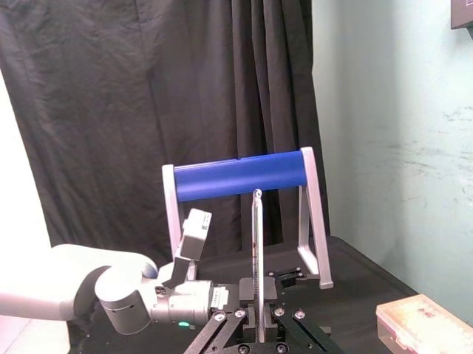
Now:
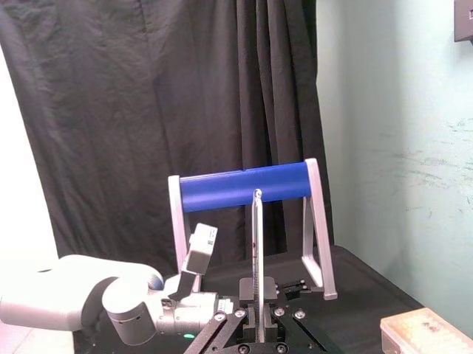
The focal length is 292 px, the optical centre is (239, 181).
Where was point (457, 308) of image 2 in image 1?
[451, 297]
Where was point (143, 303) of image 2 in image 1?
[136, 291]
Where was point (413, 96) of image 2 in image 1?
[409, 85]
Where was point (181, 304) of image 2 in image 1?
[175, 292]
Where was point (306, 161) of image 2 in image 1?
[302, 149]
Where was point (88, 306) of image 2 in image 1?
[80, 295]
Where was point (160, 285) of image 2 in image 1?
[154, 274]
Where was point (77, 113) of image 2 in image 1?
[69, 105]
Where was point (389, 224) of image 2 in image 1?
[385, 215]
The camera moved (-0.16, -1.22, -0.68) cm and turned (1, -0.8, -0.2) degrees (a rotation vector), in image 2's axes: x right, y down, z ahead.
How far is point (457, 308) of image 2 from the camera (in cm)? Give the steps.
Match in image 1: (451, 297)
Lens distortion: small
Corrected for the turn = (451, 297) rotated by (-1, 0.8, 0.2) degrees = (458, 305)
Disparity in y = 305 - 308 = -3 px, too small to triangulate
Estimated depth: about 78.8 cm
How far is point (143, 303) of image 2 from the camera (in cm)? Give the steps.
Match in image 1: (136, 291)
Lens distortion: small
Corrected for the turn = (136, 291) rotated by (-1, 0.8, 0.2) degrees = (139, 296)
Disparity in y = 296 - 303 = -7 px, too small to triangulate
Estimated depth: about 37.5 cm
